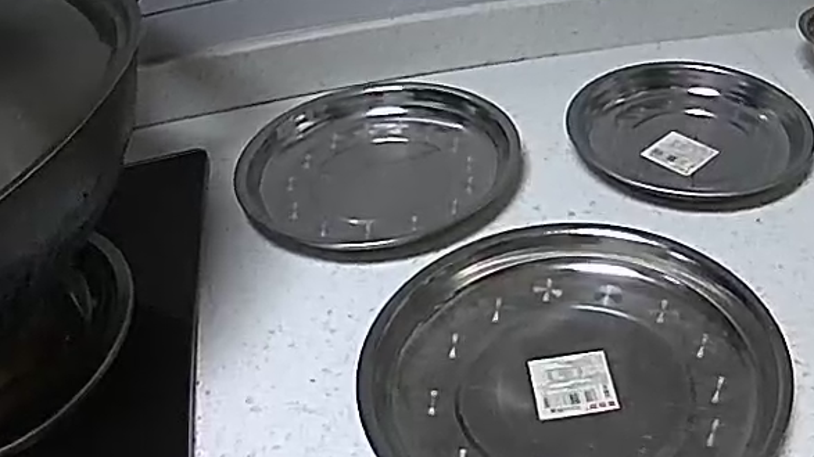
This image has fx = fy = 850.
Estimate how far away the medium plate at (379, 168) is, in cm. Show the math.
Real size ≈ 19.6 cm
Opposite edges: (234, 184), (523, 160)
Size in the image = √((523 - 234)² + (184 - 160)²) = 290 px
Depth = focal length × real size / size in the image = 850 × 19.6 / 290 = 57.4 cm
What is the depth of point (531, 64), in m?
0.68
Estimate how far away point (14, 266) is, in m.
0.32
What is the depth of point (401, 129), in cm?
61.6
